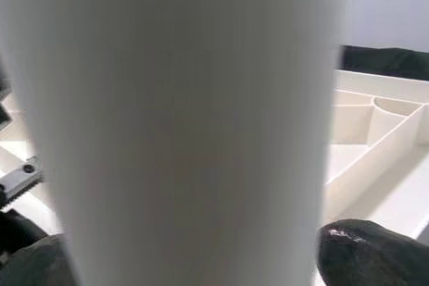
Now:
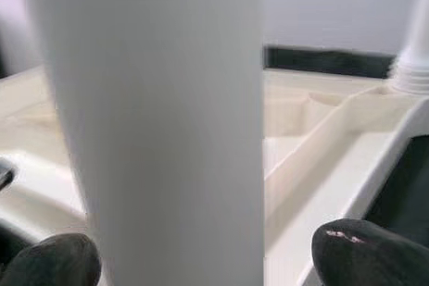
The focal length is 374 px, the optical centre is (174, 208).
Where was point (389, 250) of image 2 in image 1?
on the gripper
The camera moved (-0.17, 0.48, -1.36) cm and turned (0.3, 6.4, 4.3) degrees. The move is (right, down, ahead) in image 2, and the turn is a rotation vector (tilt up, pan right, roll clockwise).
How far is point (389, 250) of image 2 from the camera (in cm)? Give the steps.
In image 1: it moves with the camera, so can't triangulate
Estimated depth ≈ 7.7 cm
